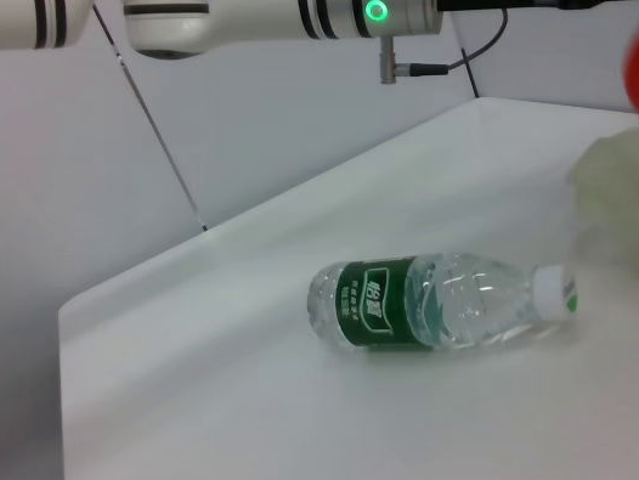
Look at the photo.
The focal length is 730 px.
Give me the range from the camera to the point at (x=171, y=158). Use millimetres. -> 899 millimetres
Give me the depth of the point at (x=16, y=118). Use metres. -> 0.818 metres
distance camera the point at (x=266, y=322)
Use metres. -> 0.629 metres
